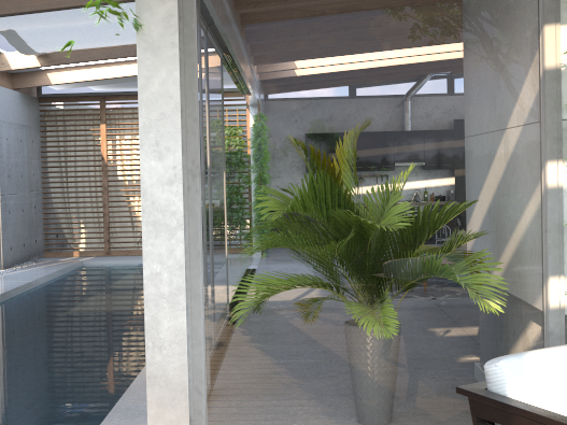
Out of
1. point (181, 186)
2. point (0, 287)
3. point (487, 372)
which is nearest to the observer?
point (487, 372)

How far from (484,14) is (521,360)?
6.02 feet

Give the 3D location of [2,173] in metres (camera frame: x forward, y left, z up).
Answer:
(15.74, 4.69, 0.65)

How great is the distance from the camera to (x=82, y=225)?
60.9 ft

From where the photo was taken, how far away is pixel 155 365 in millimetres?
4653

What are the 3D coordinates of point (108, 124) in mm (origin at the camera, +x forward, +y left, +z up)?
(18161, 3363, 1691)

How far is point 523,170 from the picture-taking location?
183 inches

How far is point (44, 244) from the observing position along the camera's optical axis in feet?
60.1

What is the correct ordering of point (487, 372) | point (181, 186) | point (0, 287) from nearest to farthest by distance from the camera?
1. point (487, 372)
2. point (181, 186)
3. point (0, 287)

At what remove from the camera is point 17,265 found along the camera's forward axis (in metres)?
16.5

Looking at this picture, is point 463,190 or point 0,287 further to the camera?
point 0,287

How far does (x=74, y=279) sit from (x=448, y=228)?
1085 centimetres

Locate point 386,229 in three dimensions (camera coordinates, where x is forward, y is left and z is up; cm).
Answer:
(467, -50, -8)

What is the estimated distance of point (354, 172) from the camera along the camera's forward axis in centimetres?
466

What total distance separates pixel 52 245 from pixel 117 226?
1648mm

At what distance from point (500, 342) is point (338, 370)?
2.62 ft

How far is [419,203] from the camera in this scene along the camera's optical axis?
4665 millimetres

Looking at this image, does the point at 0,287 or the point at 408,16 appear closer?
the point at 408,16

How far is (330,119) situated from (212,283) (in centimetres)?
99

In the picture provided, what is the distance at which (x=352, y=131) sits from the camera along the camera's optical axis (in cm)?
465

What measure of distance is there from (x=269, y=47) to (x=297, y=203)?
30.4 inches

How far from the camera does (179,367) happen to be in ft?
15.3
